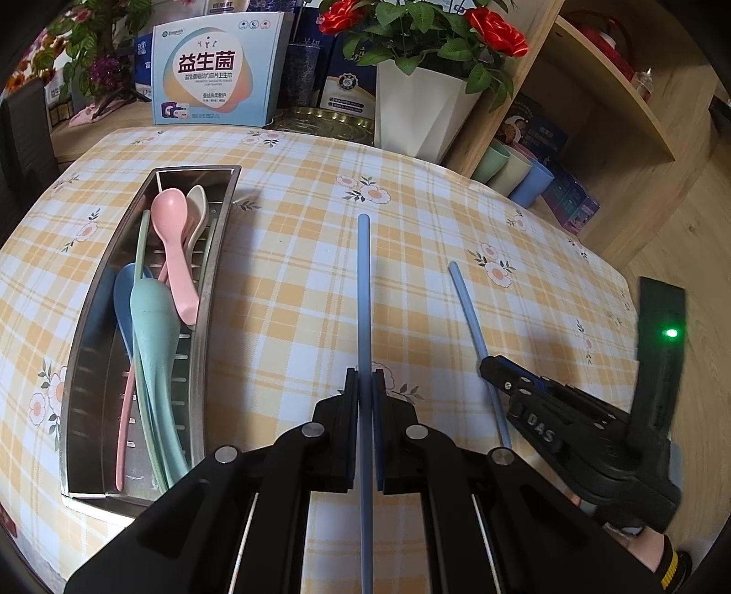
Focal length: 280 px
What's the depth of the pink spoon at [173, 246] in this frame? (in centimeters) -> ~17.2 centimeters
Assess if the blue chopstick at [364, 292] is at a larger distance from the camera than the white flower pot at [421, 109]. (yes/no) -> No
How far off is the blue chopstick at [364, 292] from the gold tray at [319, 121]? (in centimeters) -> ~51.7 centimeters
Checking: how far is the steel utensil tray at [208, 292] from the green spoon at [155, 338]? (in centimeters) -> ~4.4 centimeters
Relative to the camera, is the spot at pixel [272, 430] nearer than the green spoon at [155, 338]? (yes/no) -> No
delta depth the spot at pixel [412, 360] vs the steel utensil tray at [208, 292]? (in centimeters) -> ~6.0 centimeters
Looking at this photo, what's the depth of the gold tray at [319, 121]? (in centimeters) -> ~49.8 centimeters
